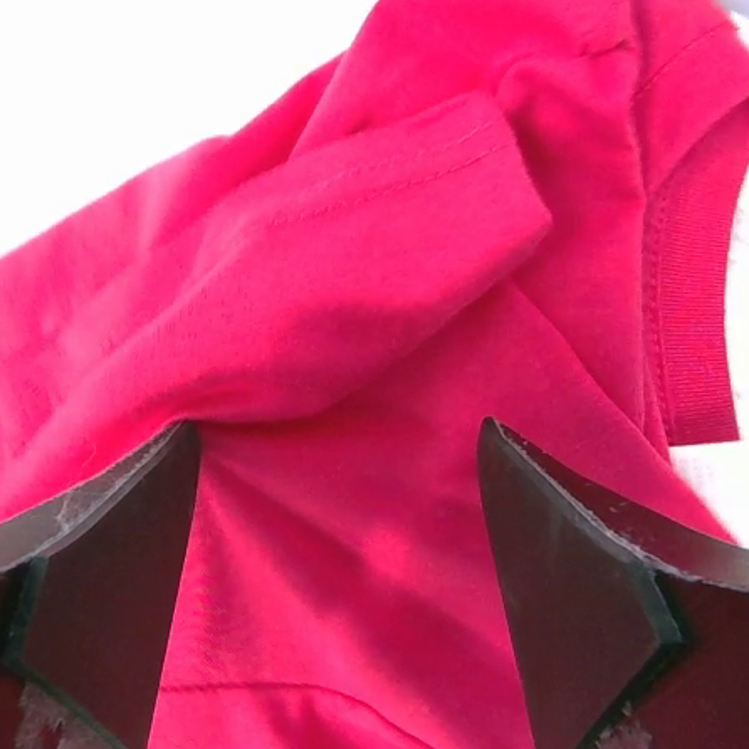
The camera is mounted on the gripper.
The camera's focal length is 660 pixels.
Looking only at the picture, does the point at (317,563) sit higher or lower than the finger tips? In the picture, the point at (317,563) appears lower than the finger tips.
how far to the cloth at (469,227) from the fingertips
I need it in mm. Estimated at 55 mm.
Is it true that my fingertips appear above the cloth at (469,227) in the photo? No.
